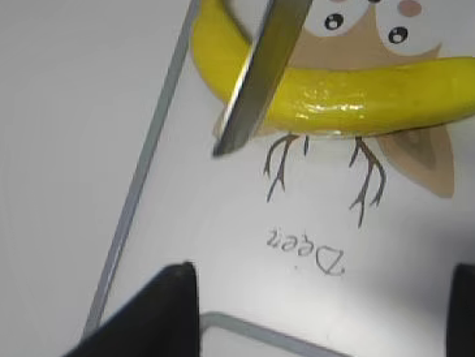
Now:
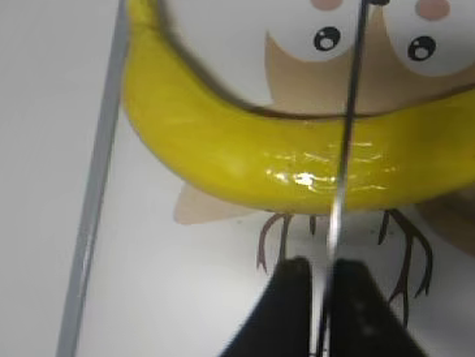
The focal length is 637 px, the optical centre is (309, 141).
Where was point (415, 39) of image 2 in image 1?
[394, 28]
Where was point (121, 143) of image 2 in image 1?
[183, 78]
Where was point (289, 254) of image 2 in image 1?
[285, 167]
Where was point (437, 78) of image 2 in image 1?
[406, 57]
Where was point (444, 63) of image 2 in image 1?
[412, 46]
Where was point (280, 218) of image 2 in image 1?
[284, 140]
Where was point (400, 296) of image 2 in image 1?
[359, 204]
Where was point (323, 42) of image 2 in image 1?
[331, 23]
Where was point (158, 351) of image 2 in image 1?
[187, 221]
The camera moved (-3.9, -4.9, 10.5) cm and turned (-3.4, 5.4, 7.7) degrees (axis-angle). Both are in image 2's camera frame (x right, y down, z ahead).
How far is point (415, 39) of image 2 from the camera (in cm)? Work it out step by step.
Same point in image 1: (394, 28)
Lens distortion: small
Without the rotation = (394, 28) rotated by (3.4, -5.4, -7.7) degrees = (316, -17)
Parallax in x = 316 - 415 = -99 px
Pixels from centre = 316 - 309 = 7 px
Depth = (focal length * move right - pixels from centre * move ahead) / parallax = (637 * (-3.9) - 7 * 10.5) / (-99) = (-2484.3 - 73.5) / (-99) = -2557.8 / (-99) = 25.8 cm
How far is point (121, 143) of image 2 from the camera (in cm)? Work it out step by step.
Same point in image 1: (183, 78)
Lens distortion: small
Without the rotation = (183, 78) rotated by (3.4, -5.4, -7.7) degrees = (108, 60)
Parallax in y = 60 - 143 = -83 px
Pixels from centre = 60 - 141 = -81 px
Depth = (focal length * move down - pixels from centre * move ahead) / parallax = (637 * (-4.9) - (-81) * 10.5) / (-83) = (-3121.3 - (-850.5)) / (-83) = -2270.8 / (-83) = 27.4 cm
